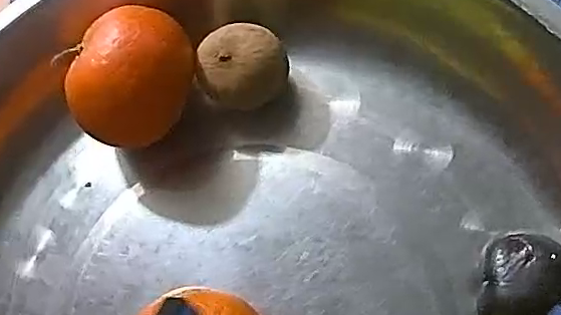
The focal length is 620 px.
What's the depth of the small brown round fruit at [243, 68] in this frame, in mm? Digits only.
162
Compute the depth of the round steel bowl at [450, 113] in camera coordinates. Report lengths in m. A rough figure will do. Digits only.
0.17
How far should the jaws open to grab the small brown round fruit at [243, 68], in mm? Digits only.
25
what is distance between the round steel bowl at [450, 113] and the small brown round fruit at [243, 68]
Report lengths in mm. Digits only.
59
